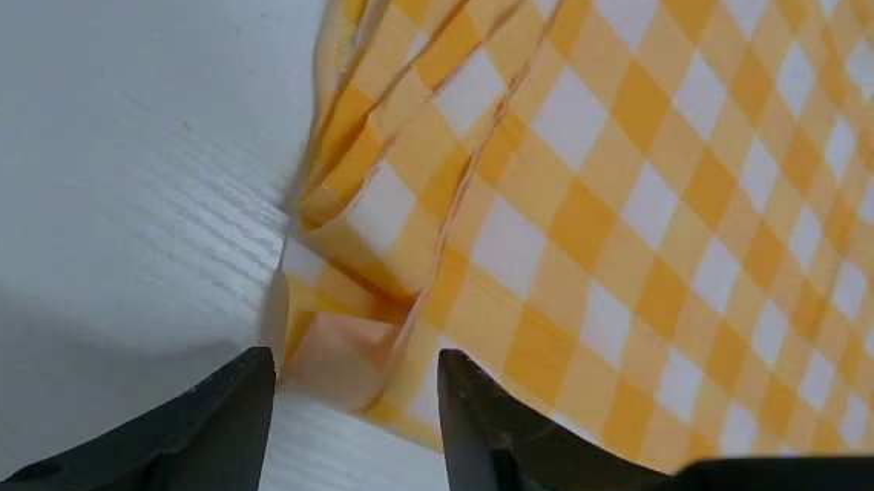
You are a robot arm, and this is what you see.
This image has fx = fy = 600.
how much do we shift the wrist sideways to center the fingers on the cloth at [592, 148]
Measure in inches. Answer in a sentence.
The side-to-side move that centers the gripper on the cloth at [592, 148] is 3.0 in to the right.

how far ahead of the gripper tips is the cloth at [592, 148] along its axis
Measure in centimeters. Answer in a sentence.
The approach depth from the fingertips to the cloth at [592, 148] is about 8.7 cm.

